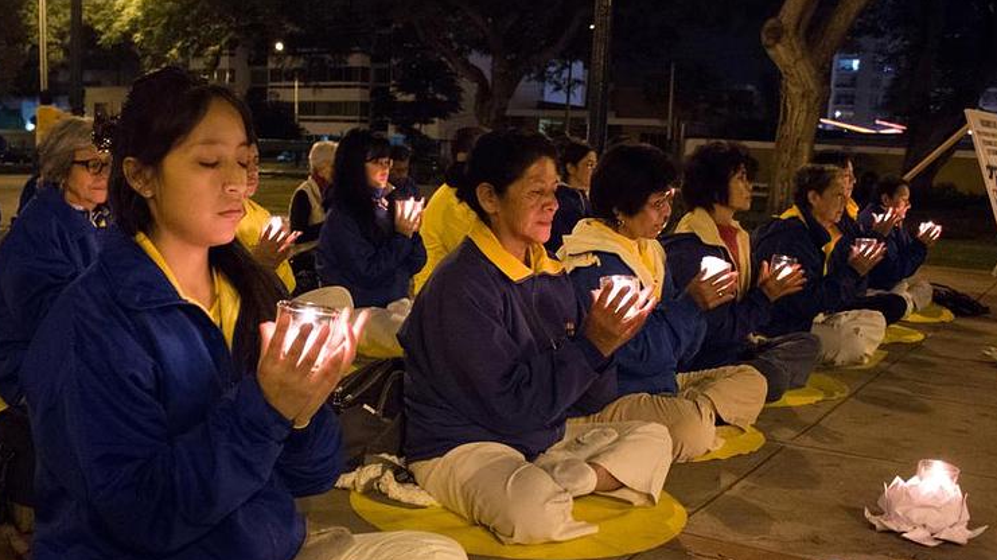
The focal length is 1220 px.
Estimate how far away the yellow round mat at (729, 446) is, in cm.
603.9
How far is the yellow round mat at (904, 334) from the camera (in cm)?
949.2
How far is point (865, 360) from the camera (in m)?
8.465
